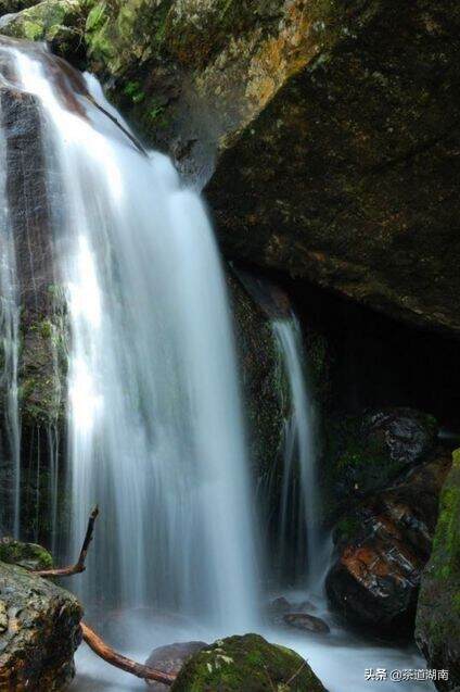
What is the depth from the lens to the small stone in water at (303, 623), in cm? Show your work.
Opposite edges: (283, 616), (329, 628)
True span parallel to the image plane ~ 38.0 cm
Apparent span = sqrt((329 - 283)**2 + (628 - 616)**2) = 48 px
Focal length ~ 650 px
Distance = focal length * true span / apparent span = 650 * 38.0 / 48 = 514.6 cm
